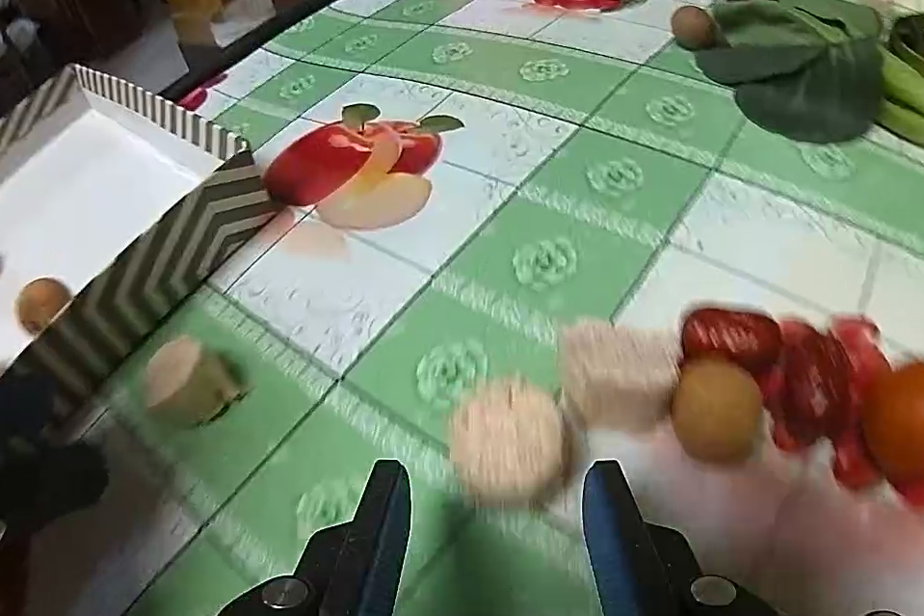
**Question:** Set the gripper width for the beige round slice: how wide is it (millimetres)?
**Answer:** 29 millimeters

